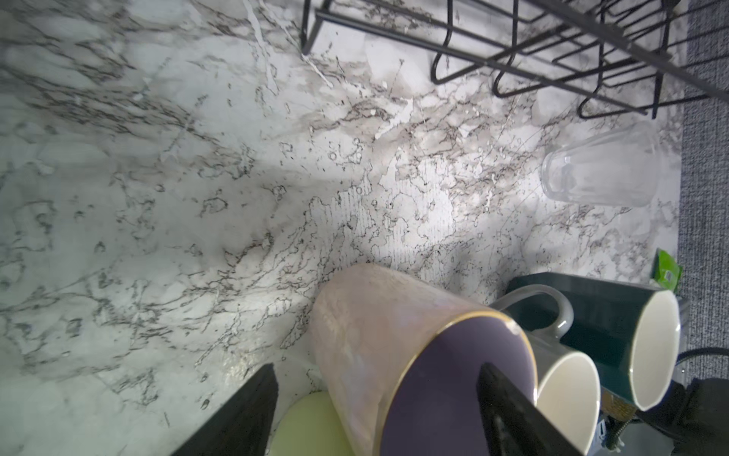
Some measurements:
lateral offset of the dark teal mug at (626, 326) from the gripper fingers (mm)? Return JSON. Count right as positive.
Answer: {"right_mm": 176}
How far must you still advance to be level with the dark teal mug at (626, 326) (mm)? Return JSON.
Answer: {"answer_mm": 67}
